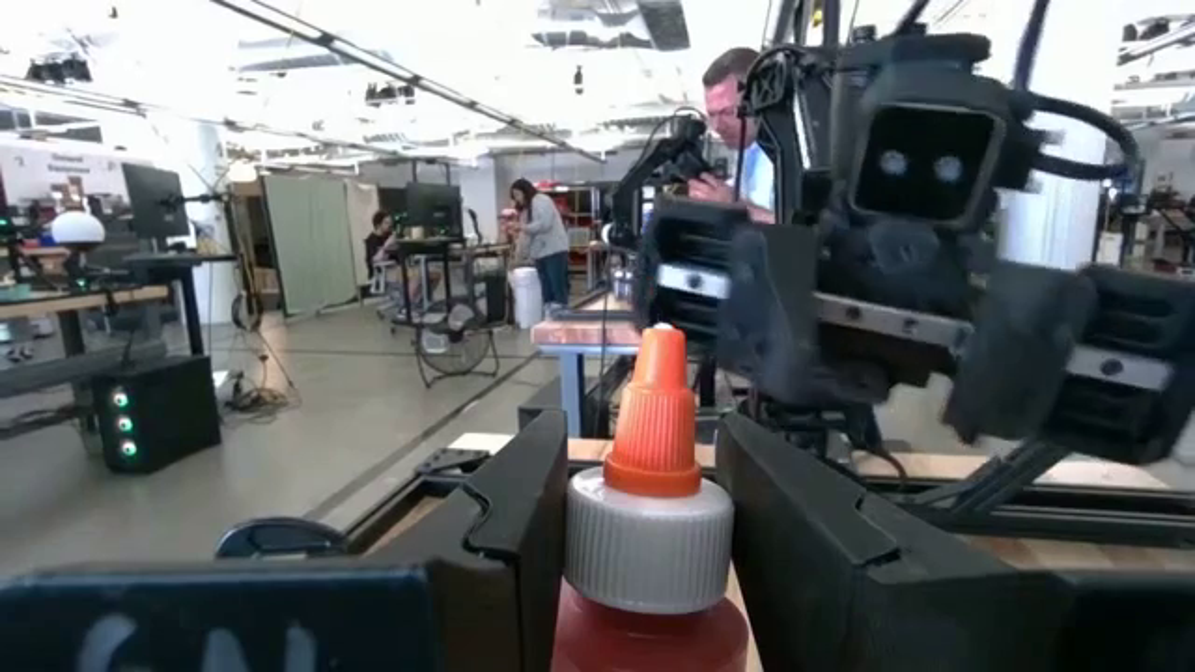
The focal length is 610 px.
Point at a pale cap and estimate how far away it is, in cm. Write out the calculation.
Location: (648, 538)
Edges: (638, 613), (653, 496)
Size in pixels = √((653 − 638)² + (613 − 496)²) = 118 px
True size ≈ 1.6 cm
Distance = focal length × true size / size in pixels = 610 × 1.6 / 118 = 8.3 cm
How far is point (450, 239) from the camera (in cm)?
541.2
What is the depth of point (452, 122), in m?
5.571
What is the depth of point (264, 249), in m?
5.153
